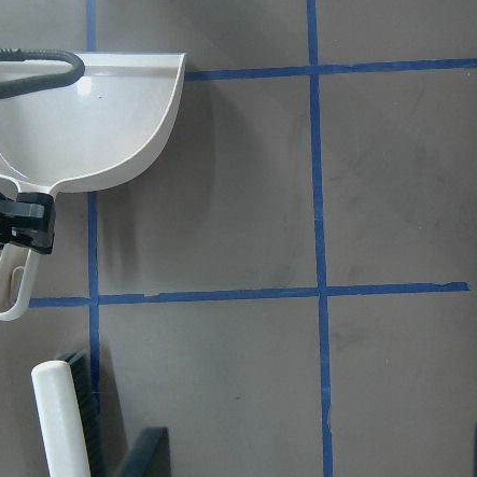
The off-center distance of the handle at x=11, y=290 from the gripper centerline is 26 cm left.
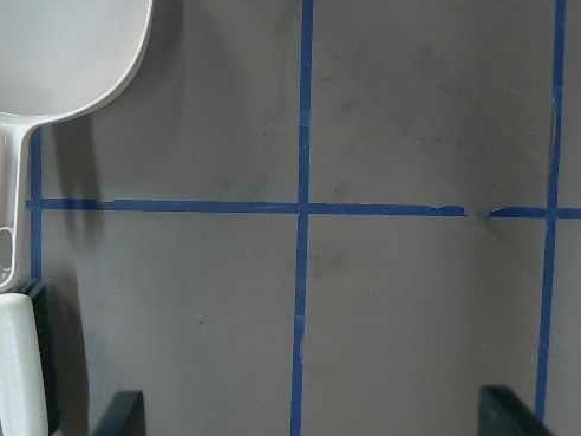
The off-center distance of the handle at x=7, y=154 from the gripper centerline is 22 cm left.
